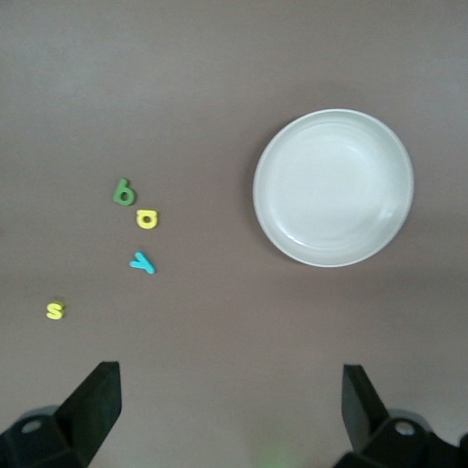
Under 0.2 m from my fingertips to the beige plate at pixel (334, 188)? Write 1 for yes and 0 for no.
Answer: 0
